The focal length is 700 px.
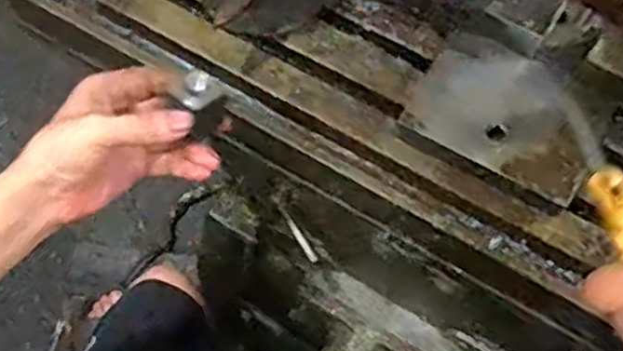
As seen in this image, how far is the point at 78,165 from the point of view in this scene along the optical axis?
1.332ft

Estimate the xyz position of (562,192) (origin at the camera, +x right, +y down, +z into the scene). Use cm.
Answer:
(17.0, 1.3, 53.4)

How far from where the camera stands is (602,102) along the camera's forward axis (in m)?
0.570

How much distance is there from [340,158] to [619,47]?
20.6 cm

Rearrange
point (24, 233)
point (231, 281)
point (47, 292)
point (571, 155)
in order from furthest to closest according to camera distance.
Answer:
point (47, 292)
point (231, 281)
point (571, 155)
point (24, 233)

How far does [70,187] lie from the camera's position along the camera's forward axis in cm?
41.1

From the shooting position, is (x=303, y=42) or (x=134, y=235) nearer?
(x=303, y=42)

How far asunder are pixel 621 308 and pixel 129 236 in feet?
3.707

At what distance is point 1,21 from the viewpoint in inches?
59.39

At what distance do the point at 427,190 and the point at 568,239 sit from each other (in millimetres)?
99

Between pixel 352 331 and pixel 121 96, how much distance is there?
1.109 ft

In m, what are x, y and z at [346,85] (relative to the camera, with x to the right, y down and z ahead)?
(0.024, -0.070, 0.575)

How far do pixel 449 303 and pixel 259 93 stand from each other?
25.5cm

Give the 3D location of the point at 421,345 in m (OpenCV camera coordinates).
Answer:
(0.097, 0.157, 0.665)

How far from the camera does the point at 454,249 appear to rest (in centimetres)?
55.8

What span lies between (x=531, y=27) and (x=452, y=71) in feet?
0.204

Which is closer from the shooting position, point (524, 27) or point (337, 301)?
point (524, 27)

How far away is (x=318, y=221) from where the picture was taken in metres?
0.652

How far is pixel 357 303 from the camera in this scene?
67.5 cm

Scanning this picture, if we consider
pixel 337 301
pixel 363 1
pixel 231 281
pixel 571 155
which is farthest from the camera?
pixel 231 281

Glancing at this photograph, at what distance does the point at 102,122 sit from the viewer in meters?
0.402

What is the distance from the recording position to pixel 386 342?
0.667m
